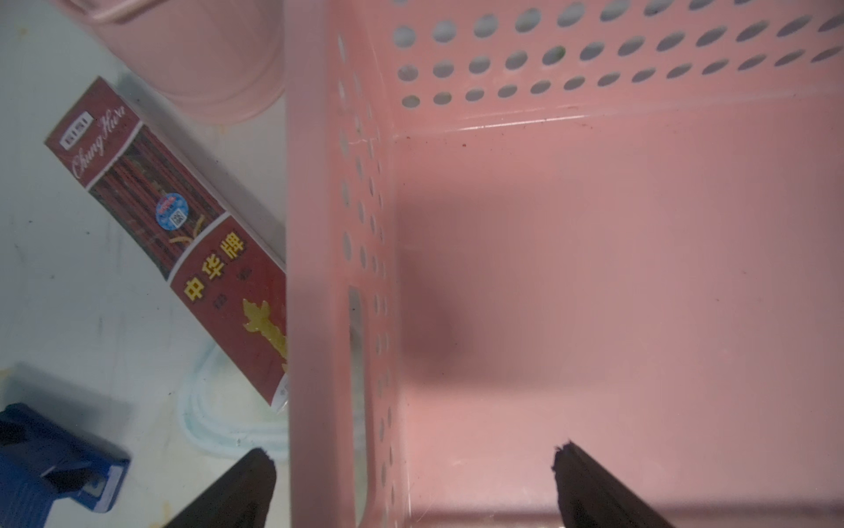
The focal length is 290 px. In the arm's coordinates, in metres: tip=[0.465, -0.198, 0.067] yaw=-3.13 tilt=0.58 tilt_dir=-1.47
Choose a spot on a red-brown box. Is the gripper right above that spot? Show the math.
Red-brown box: at (183, 238)
Where the gripper would land: (418, 405)
Offset right in the image ~ -0.120 m
Offset up in the image ~ 0.079 m
Image right, in the arm's axes = (cos(yaw), sin(yaw)) = (cos(-3.13), sin(-3.13)) = (-1.000, -0.012)
Image up, in the arm's axes = (-sin(yaw), cos(yaw)) = (0.012, -1.000)
Move = offset right * image right + offset up * image up = -0.120 * (-1.000, -0.012) + 0.079 * (0.012, -1.000) = (0.121, -0.078) m
Target = tip + move = (0.465, -0.198) + (0.121, -0.078) = (0.586, -0.276) m
Length of the move = sqrt(0.121**2 + (-0.078)**2) = 0.144 m
Lined up (within 0.02 m)? 0.144 >= 0.02, so no
